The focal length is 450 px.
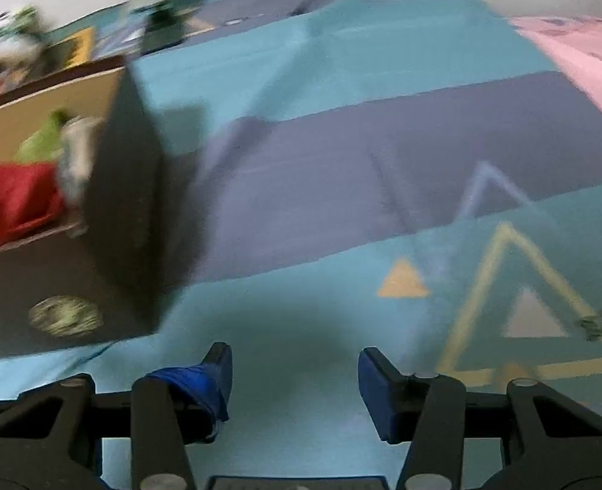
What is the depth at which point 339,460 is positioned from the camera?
0.220 metres

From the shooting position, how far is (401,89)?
415mm

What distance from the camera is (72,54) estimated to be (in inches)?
23.05

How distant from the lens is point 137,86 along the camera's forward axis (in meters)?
0.332

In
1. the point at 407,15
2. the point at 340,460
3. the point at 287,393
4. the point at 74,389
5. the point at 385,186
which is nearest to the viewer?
the point at 74,389

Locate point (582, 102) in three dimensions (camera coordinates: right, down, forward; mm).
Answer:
(287, -144, 379)

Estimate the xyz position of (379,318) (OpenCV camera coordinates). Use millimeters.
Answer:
(47, 44, 270)

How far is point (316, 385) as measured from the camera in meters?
0.249

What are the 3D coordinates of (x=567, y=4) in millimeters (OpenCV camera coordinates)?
(589, -529, 765)

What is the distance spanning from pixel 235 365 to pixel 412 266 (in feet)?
0.423

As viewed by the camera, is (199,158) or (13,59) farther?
(13,59)

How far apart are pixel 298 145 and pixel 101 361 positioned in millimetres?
235

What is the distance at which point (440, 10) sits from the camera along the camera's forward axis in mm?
516

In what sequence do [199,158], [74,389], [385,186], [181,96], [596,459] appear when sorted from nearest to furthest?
[596,459] → [74,389] → [385,186] → [199,158] → [181,96]

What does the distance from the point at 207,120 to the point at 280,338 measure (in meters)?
0.247

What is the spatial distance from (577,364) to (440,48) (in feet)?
1.216

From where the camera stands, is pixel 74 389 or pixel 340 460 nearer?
pixel 74 389

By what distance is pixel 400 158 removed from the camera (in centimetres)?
35.6

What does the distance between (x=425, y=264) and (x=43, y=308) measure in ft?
0.798

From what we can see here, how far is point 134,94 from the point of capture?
31.8cm

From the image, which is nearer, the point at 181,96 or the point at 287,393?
the point at 287,393

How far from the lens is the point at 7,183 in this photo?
261mm

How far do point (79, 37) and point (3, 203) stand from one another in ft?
1.674
